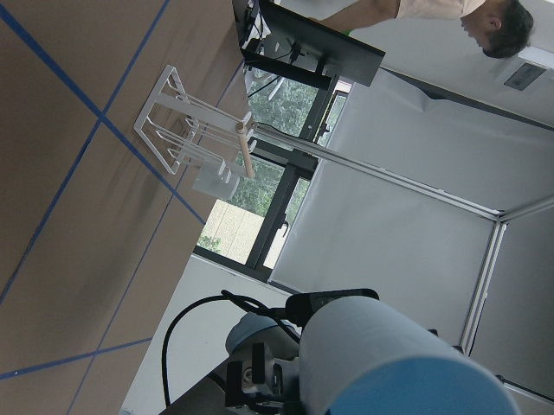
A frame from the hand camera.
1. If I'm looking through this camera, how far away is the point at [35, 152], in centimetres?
It's roughly 48 centimetres from the lens.
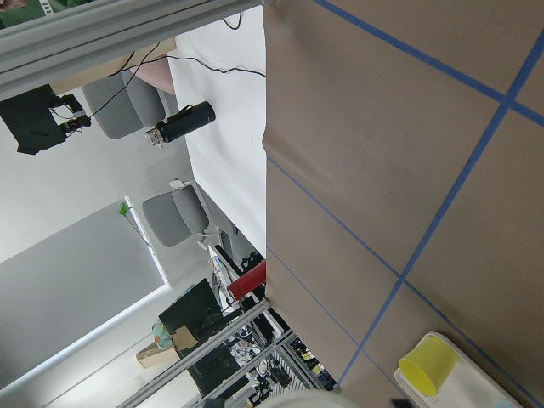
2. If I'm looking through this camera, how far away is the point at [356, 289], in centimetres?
It's roughly 89 centimetres from the lens.
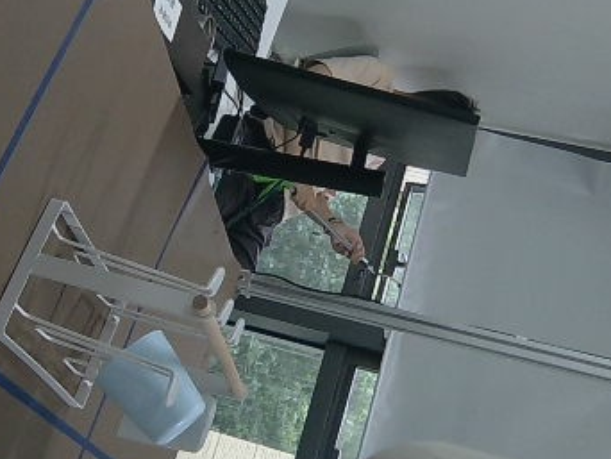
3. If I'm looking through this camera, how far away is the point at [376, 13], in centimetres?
It's roughly 265 centimetres from the lens.
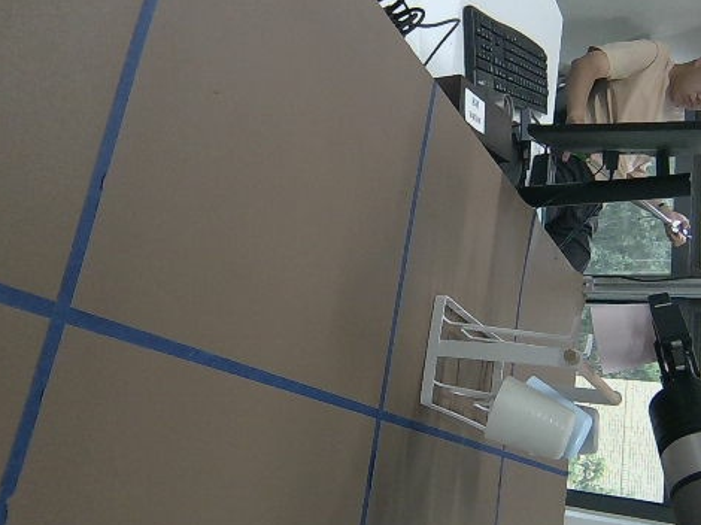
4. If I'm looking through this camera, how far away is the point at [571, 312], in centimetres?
It's roughly 138 centimetres from the lens.
